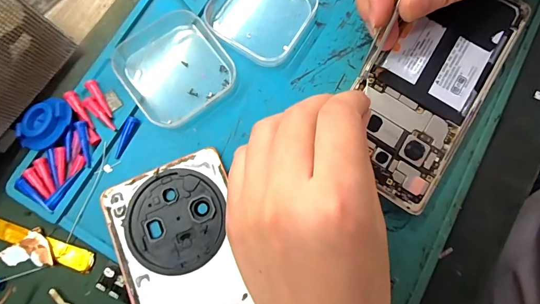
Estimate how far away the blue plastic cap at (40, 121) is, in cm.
21.1
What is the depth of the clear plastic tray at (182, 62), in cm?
22.2
